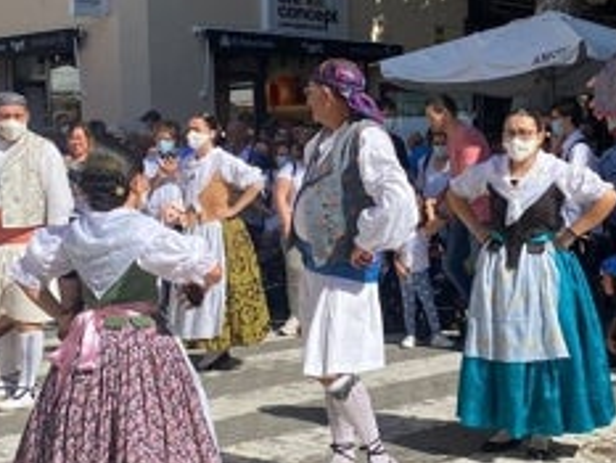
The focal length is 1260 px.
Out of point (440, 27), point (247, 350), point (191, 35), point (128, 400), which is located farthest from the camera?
point (440, 27)

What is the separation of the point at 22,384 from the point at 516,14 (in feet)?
46.1

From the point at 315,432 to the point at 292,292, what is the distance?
3.47m

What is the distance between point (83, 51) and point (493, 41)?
6.36 m

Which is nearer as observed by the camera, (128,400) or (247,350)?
(128,400)

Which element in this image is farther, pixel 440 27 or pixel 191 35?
pixel 440 27

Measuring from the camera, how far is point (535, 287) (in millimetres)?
5937

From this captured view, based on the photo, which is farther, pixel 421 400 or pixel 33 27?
pixel 33 27

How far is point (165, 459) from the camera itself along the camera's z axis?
4.37 metres

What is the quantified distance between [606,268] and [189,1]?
31.0ft

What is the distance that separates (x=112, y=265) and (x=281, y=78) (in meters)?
12.6

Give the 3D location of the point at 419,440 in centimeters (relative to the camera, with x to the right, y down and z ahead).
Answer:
(57, 105, 643)

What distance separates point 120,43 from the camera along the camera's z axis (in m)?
15.6

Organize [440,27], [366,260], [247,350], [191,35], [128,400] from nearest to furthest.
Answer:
[128,400] → [366,260] → [247,350] → [191,35] → [440,27]

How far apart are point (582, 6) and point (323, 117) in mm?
9129

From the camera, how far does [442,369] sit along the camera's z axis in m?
8.50

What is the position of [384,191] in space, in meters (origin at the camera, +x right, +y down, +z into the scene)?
(0.32, -0.16, 5.22)

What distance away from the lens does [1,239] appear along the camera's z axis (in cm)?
807

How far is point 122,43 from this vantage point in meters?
15.6

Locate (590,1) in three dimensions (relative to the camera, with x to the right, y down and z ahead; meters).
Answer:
(3.27, -2.67, 14.25)

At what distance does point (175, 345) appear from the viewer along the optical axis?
4.61m

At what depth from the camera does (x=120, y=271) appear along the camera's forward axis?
4555mm

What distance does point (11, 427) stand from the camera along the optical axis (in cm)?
730
